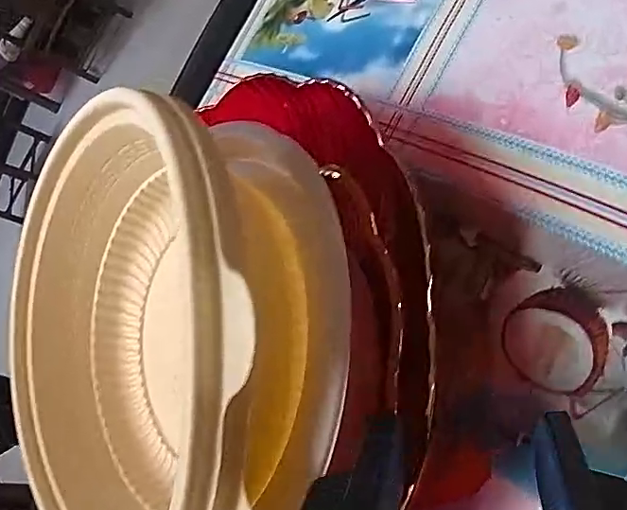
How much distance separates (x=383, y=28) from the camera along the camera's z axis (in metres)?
0.24

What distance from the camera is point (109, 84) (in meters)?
2.74

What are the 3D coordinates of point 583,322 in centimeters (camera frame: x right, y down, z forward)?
(7.4, 1.9, 14.8)

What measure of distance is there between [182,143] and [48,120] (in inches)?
147.27

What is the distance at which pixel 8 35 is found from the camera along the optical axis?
254.2 centimetres

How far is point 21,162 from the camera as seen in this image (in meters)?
3.43

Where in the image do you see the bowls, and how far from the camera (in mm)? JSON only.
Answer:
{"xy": [142, 340], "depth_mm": 223}

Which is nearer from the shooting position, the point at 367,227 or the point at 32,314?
the point at 367,227

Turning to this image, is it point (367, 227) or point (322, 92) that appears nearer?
point (367, 227)

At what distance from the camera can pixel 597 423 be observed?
0.14 m

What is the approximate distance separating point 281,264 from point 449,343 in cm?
6.8

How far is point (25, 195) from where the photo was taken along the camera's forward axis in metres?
3.26

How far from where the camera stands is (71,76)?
331.7 centimetres

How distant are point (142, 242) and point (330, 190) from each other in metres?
0.10

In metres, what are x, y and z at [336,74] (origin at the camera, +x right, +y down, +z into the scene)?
(0.008, -0.081, 0.253)

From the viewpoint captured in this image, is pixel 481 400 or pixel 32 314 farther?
pixel 32 314

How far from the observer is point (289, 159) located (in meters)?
0.15

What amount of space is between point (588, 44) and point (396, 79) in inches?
3.17

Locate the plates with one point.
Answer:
(377, 227)
